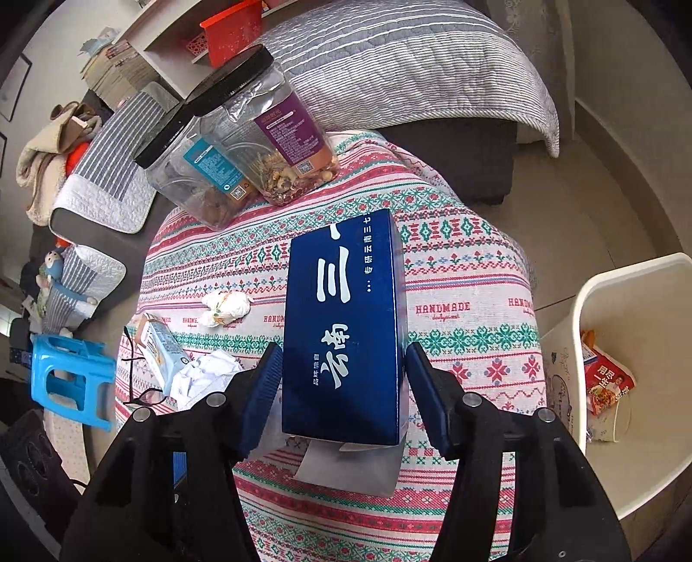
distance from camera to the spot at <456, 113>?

About 0.244 m

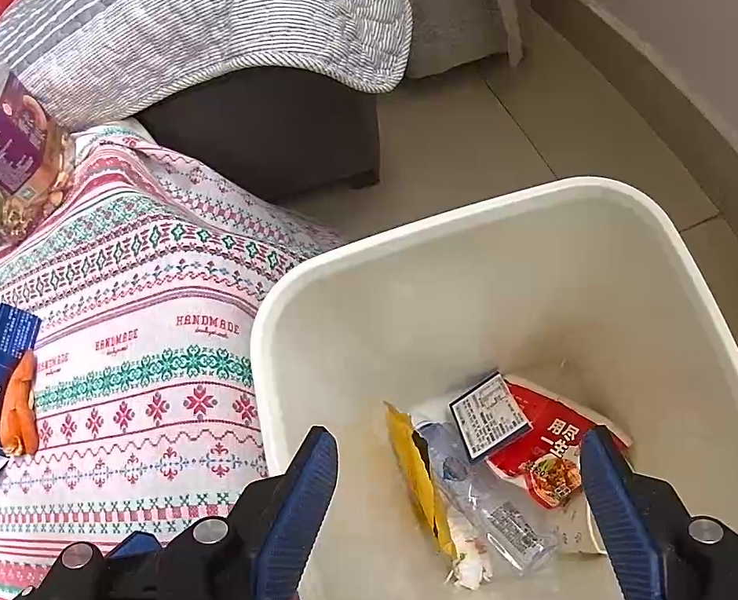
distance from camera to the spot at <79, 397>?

About 0.266 m

